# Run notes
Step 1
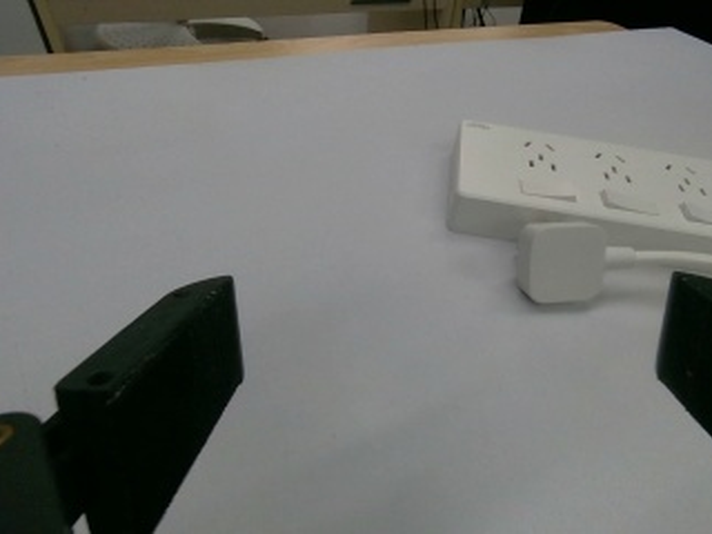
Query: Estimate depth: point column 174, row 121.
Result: About 13 in.
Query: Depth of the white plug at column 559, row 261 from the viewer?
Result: About 8 in.
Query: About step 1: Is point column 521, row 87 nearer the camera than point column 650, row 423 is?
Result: No.
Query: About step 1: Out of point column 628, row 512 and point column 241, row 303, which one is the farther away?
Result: Point column 241, row 303.
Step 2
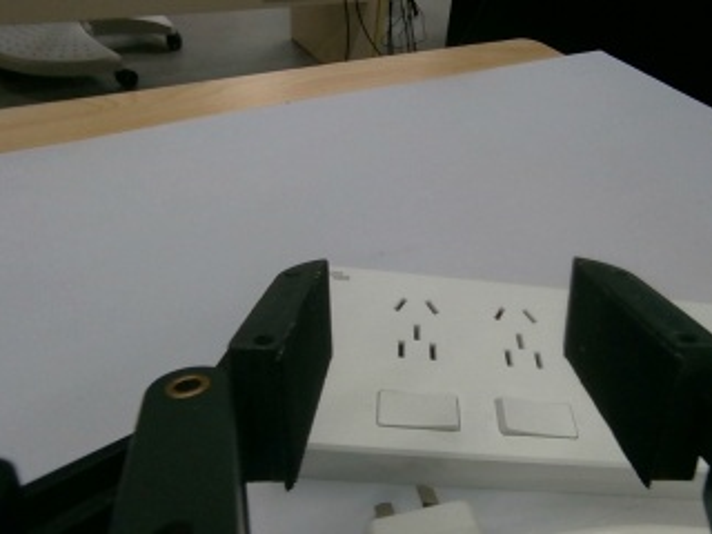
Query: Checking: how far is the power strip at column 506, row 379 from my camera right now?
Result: About 7 in.
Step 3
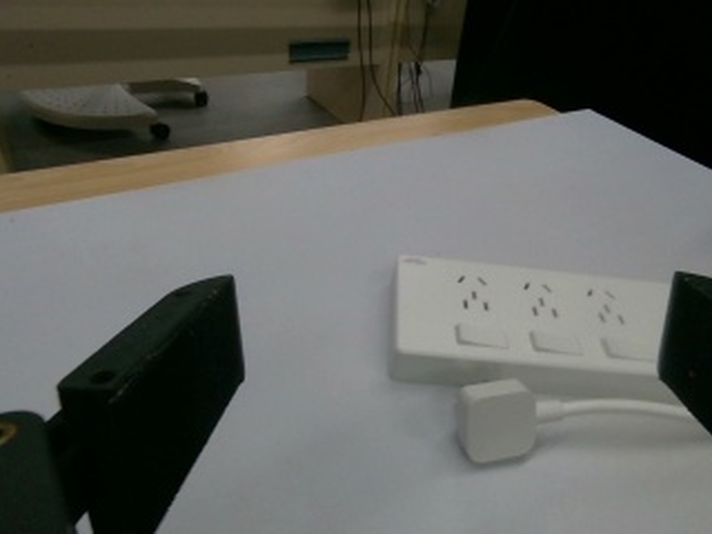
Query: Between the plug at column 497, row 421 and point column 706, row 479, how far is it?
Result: About 5 in.
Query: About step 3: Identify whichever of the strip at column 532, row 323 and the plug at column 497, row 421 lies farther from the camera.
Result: The strip.
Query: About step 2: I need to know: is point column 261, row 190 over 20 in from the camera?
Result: No.
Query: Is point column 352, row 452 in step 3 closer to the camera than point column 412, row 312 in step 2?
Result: No.
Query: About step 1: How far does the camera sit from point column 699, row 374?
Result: About 3 in.
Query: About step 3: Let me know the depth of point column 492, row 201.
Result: About 17 in.
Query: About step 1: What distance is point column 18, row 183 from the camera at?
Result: About 11 in.
